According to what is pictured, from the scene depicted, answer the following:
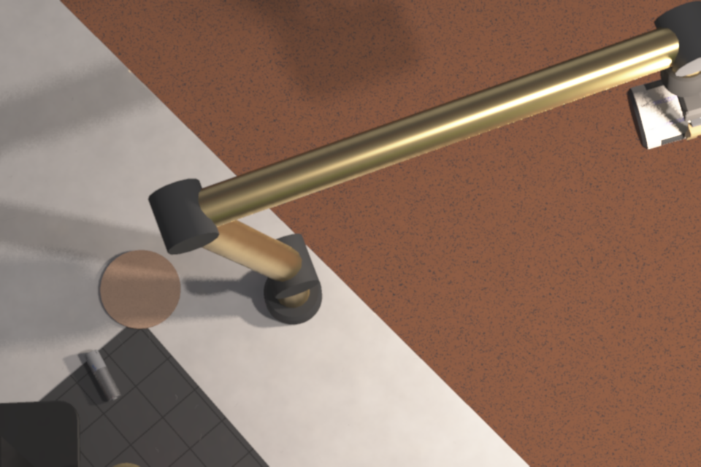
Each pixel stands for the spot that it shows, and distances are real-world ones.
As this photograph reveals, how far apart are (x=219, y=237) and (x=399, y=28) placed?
156.4cm

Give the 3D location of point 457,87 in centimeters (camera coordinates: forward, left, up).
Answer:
(386.0, -18.0, 24.6)

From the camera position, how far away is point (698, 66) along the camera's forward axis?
2.385 m

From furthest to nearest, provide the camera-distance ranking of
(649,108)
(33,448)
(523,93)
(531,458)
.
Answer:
1. (531,458)
2. (33,448)
3. (649,108)
4. (523,93)

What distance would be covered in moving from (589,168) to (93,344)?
1222 millimetres

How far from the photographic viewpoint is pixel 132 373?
2858mm

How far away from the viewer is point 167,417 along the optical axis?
2845mm

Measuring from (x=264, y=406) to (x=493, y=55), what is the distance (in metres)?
1.198

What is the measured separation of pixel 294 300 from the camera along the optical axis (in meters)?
2.800

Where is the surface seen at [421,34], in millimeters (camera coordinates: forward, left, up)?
(3881, -120, 336)

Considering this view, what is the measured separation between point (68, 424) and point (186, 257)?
0.257 meters

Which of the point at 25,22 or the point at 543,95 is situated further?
the point at 25,22

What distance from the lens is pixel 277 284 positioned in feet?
8.801

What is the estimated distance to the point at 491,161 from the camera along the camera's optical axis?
383.0 cm

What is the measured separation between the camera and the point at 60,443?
2.829 metres

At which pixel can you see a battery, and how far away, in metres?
[102, 375], 2.839 metres

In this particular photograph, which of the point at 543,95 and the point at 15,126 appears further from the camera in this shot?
the point at 15,126

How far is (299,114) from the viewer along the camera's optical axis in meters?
3.851
